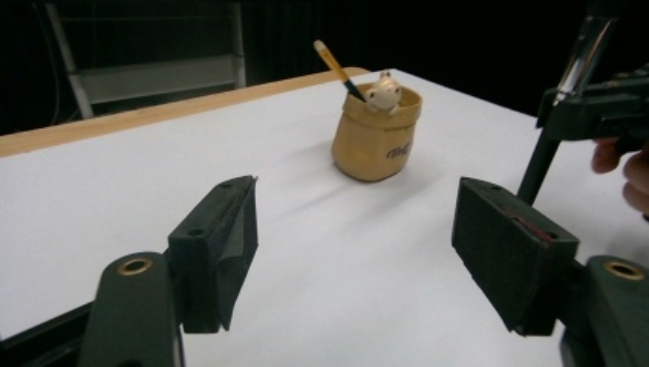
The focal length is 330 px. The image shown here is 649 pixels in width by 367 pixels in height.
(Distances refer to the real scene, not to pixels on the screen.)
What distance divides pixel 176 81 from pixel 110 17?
36.4cm

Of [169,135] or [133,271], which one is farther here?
[169,135]

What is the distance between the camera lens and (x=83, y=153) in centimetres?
33.2

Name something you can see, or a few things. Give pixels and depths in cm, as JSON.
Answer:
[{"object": "pencil", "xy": [337, 68], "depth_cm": 29.4}]

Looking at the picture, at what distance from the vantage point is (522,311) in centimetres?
7.3

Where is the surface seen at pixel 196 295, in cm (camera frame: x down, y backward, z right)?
(2.4, -7.2, -2.8)

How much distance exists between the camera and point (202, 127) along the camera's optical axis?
40.2cm

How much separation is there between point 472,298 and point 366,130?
162mm

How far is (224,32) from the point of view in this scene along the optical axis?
164.5cm

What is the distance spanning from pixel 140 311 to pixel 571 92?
0.226 metres

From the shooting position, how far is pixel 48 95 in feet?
4.479

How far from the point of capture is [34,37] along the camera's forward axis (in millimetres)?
1257

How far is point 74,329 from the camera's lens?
0.058 meters

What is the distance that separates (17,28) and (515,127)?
1.666m

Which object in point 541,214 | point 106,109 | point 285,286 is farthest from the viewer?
point 106,109

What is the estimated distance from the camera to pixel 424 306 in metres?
0.221

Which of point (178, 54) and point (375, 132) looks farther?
point (178, 54)

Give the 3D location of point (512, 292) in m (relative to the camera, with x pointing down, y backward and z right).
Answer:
(0.025, -0.076, 0.043)
